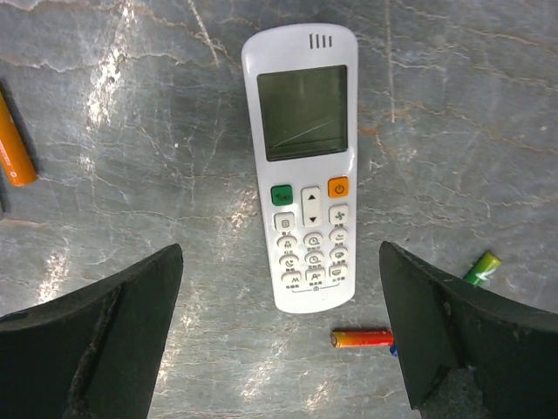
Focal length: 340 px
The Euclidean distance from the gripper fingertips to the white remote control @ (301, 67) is 77 millimetres.
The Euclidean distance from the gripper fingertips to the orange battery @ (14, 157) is 119 millimetres.
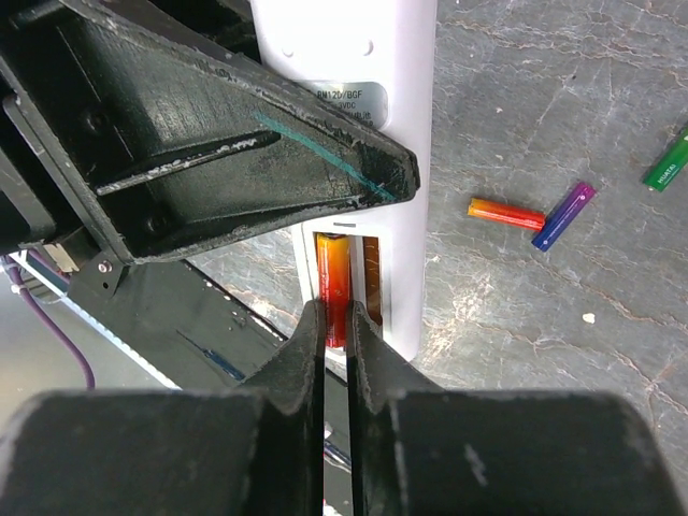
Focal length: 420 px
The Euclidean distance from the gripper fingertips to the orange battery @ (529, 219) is 149 millimetres.
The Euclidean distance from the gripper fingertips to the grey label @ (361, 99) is 75 millimetres.
